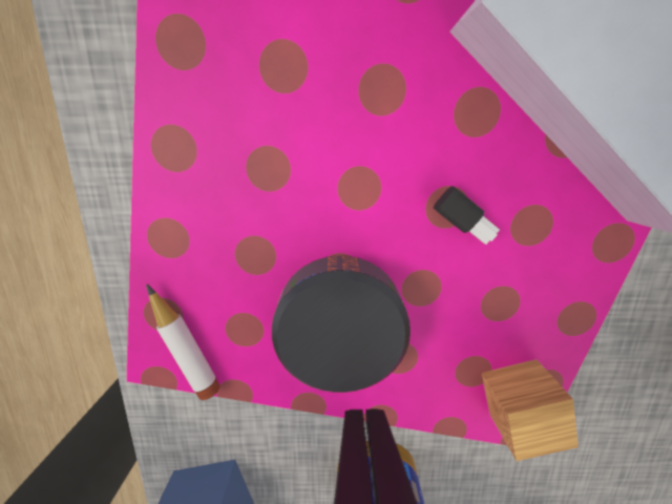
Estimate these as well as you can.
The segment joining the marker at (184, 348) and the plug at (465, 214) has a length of 0.201 metres.
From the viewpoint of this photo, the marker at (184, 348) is 0.230 metres away.
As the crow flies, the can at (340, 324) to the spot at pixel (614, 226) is 0.187 metres.
